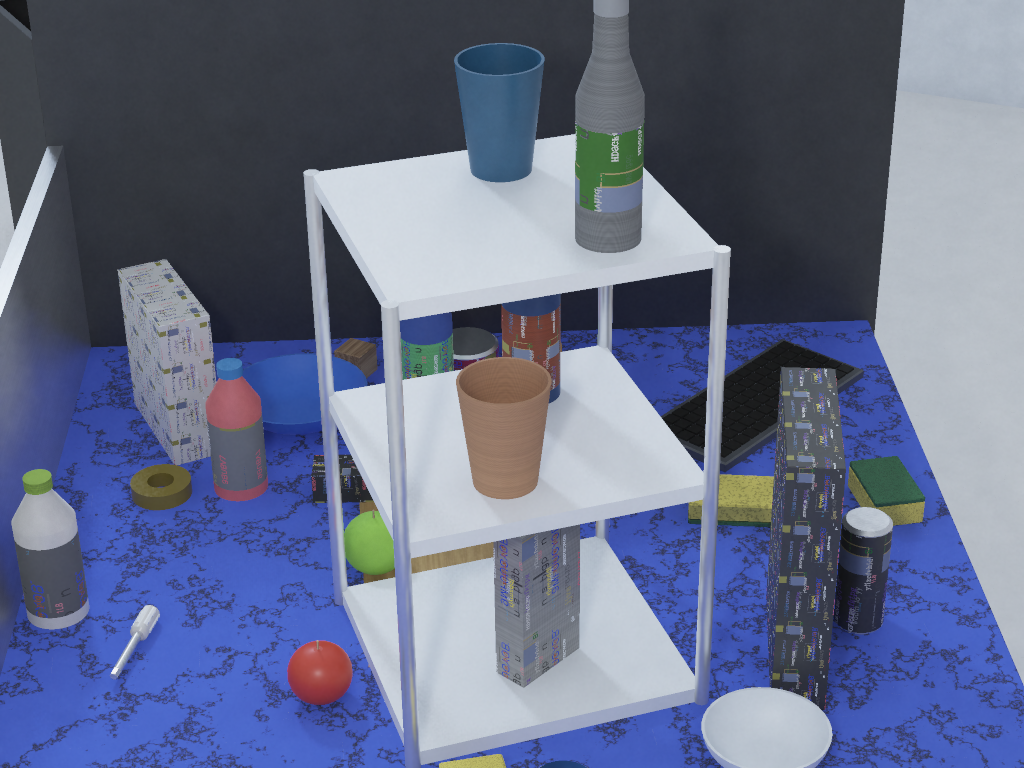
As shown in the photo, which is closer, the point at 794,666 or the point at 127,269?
the point at 794,666

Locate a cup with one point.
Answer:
[500, 108]

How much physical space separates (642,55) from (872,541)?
769 mm

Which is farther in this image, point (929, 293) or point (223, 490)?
point (929, 293)

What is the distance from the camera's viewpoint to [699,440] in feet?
7.942

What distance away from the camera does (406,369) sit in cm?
244.1

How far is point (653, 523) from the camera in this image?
2.297 metres

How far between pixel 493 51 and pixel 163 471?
2.481ft

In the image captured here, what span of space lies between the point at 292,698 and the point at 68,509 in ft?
1.048

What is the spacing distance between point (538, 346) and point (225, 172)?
0.743 m

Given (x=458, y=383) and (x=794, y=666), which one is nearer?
(x=458, y=383)

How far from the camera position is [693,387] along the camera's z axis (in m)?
2.564

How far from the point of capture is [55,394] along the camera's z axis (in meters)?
2.418

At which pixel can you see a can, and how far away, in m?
(863, 570), 2.065 m

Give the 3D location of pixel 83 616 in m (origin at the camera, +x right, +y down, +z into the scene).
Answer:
(-0.468, 0.254, 2.153)

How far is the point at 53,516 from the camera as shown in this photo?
6.828ft

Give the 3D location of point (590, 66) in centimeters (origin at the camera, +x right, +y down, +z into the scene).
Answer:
(6.7, -27.2, 168.9)

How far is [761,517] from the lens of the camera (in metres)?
2.280

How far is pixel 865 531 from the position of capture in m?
2.044
